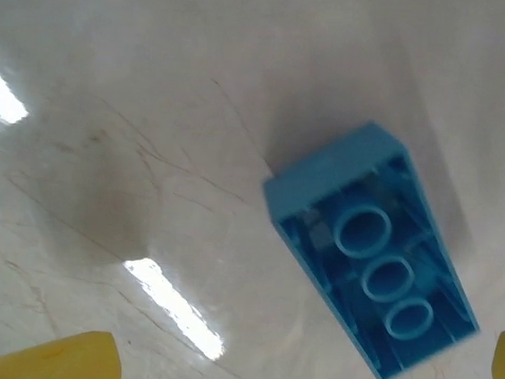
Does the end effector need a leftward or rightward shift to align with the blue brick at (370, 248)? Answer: From the hand's current position, the blue brick at (370, 248) is to the right.
